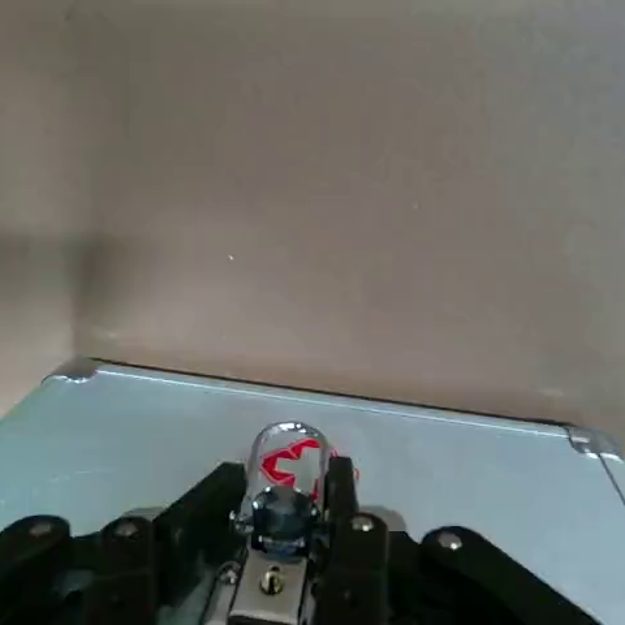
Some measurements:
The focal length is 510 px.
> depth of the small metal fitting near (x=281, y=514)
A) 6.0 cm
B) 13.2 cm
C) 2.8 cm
B) 13.2 cm
